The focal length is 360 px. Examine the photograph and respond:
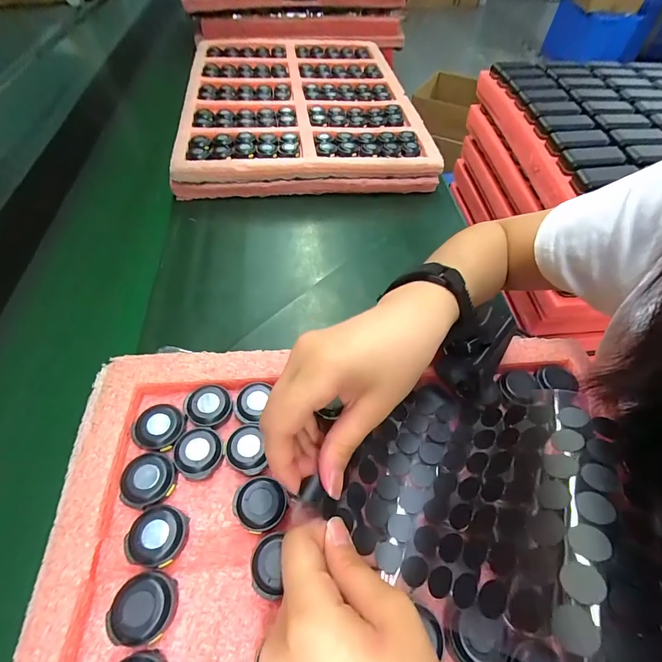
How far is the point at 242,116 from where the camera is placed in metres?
0.56

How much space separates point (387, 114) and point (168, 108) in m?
0.63

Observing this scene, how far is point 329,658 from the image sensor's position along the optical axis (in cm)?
12.1

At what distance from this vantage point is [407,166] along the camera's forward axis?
1.630ft

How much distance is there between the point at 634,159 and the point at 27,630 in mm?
779

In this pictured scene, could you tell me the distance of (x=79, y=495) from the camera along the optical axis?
0.20m

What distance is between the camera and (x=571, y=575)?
5.13 inches

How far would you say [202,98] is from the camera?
603 millimetres

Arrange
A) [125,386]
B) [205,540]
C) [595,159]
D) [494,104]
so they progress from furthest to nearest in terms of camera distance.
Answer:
[494,104], [595,159], [125,386], [205,540]

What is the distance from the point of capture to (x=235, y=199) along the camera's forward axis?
50.6 centimetres

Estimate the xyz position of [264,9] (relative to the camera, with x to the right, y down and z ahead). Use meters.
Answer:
(-0.154, -0.750, 0.830)

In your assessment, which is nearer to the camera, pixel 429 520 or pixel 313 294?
pixel 429 520

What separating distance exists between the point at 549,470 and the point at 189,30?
1.09m

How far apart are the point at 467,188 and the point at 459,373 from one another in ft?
2.65

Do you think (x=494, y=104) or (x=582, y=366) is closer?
(x=582, y=366)

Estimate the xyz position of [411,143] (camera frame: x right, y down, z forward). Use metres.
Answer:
(0.119, -0.276, 0.525)

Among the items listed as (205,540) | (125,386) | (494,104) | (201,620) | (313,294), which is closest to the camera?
(201,620)

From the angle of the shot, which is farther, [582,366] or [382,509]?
[582,366]

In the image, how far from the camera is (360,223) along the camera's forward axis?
0.48 metres

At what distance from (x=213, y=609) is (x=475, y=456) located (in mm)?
163

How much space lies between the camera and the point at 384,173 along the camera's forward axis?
498 mm

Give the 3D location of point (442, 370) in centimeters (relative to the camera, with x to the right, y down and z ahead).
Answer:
(7.4, 2.6, 23.7)
